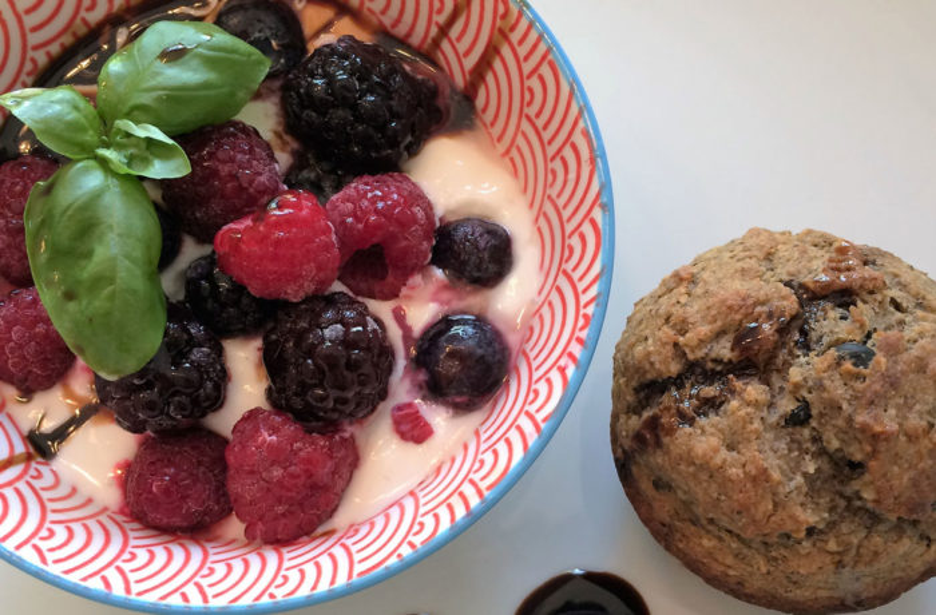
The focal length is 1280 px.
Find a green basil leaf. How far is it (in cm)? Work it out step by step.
Location: (99, 264)
Endpoints: (72, 162), (126, 373)
Size in the image = sqrt((126 - 72)^2 + (373 - 162)^2) = 218 px
Actual size ≈ 3.3 cm
Distance from the camera = focal length * actual size / size in the image = 1280 * 3.3 / 218 = 19.4 cm
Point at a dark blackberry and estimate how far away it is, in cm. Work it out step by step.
Location: (360, 106)
Endpoints: (284, 83), (432, 127)
Size in the image = sqrt((432 - 284)^2 + (127 - 83)^2) = 154 px
Actual size ≈ 2.6 cm
Distance from the camera = focal length * actual size / size in the image = 1280 * 2.6 / 154 = 21.6 cm
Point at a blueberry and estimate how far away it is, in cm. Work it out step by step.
Location: (463, 360)
Endpoints: (444, 317), (482, 404)
Size in the image = sqrt((482 - 444)^2 + (404 - 317)^2) = 95 px
Actual size ≈ 1.5 cm
Distance from the camera = focal length * actual size / size in the image = 1280 * 1.5 / 95 = 20.2 cm
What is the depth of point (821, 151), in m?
0.24
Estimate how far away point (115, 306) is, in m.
0.19
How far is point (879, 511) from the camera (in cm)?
19.2
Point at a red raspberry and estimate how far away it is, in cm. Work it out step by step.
Location: (285, 475)
Endpoints: (253, 409), (313, 531)
Size in the image = sqrt((313 - 253)^2 + (531 - 409)^2) = 136 px
Actual size ≈ 2.2 cm
Distance from the camera = focal length * actual size / size in the image = 1280 * 2.2 / 136 = 20.7 cm
